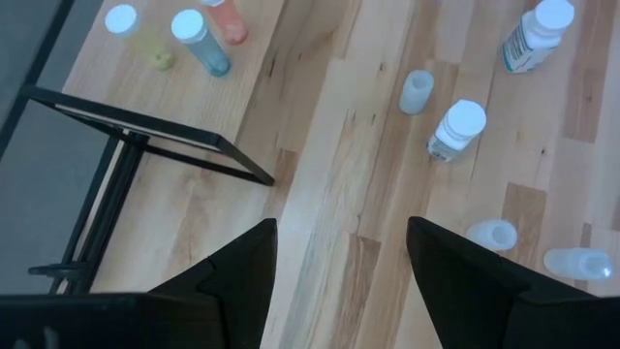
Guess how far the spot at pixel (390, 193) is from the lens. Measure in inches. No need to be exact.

16 in

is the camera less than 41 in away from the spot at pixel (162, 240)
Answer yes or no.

yes

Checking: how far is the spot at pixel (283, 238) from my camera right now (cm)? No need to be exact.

41 cm

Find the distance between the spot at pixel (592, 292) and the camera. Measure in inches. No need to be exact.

14 in

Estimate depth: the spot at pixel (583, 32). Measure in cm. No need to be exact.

42 cm

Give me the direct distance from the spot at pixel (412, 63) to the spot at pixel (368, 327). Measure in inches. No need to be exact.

14 in

